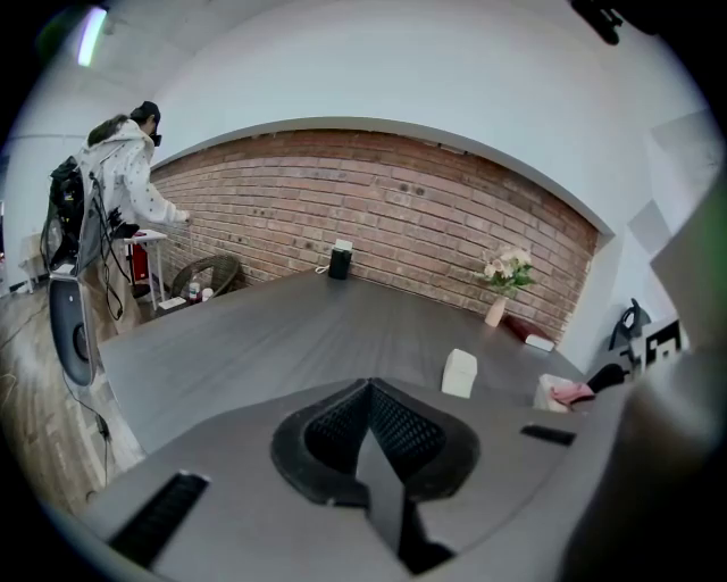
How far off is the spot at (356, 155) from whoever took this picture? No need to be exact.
66 cm
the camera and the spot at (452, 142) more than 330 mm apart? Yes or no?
yes
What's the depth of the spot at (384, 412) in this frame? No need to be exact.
8 cm
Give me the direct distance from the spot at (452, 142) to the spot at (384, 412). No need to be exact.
86 cm
